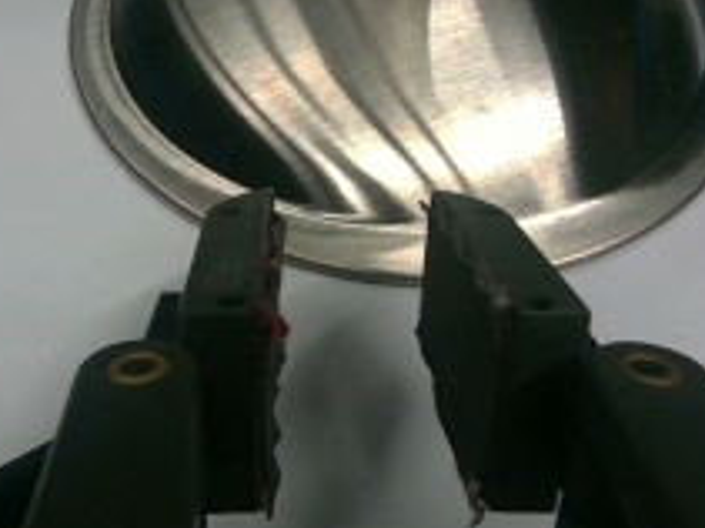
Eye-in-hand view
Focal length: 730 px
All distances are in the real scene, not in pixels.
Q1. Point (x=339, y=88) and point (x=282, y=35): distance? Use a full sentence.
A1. In the real scene, point (x=339, y=88) and point (x=282, y=35) are separated by 1.9 cm, point to point.

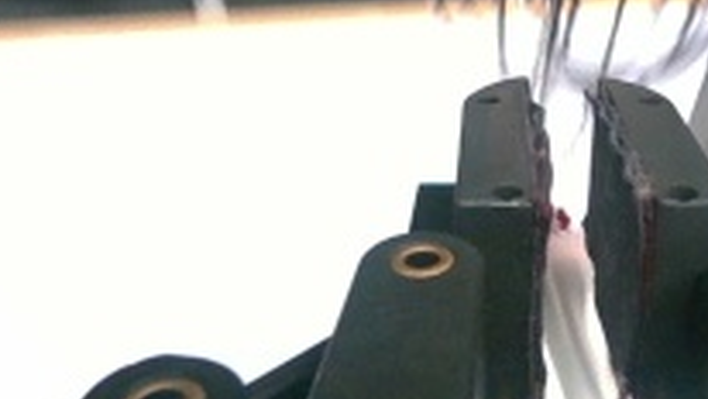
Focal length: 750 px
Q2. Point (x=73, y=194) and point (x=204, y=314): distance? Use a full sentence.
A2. In the real scene, point (x=73, y=194) and point (x=204, y=314) are separated by 8.2 cm, point to point.

